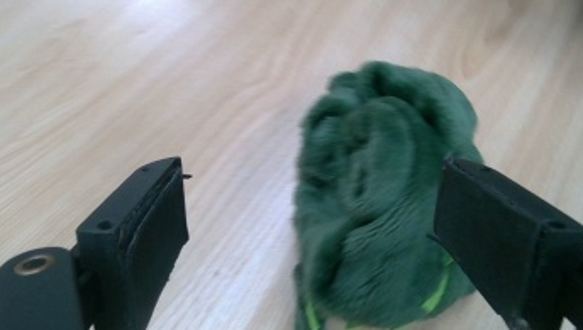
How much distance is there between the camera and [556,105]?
0.255m

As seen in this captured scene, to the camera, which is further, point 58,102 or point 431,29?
point 431,29

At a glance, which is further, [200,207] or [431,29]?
[431,29]

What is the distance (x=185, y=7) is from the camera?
292 mm

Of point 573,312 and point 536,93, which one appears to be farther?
point 536,93

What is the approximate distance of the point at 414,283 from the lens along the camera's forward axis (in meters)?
0.164

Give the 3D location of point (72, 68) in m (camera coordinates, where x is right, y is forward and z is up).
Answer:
(-0.165, 0.265, 0.073)

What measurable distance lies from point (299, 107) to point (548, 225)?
0.195 metres

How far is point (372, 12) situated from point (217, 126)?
0.154 m

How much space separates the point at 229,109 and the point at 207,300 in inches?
4.87

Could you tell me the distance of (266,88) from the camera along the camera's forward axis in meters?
0.259

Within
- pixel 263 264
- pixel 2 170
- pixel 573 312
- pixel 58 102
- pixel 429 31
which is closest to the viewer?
pixel 573 312

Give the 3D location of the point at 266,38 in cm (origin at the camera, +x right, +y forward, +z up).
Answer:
(-1.9, 27.9, 9.7)

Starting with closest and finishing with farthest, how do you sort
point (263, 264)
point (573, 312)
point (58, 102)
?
1. point (573, 312)
2. point (263, 264)
3. point (58, 102)

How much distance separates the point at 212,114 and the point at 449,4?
8.21 inches

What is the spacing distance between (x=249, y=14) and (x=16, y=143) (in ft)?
0.633

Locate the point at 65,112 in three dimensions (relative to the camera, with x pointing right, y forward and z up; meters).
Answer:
(-0.159, 0.249, 0.037)

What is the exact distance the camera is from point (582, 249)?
0.224 ft

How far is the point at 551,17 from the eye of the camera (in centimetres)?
29.0

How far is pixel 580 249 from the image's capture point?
6.8cm

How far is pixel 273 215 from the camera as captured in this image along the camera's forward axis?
0.220 m

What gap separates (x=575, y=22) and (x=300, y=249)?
27.3 cm

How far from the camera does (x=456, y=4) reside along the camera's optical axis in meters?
0.297
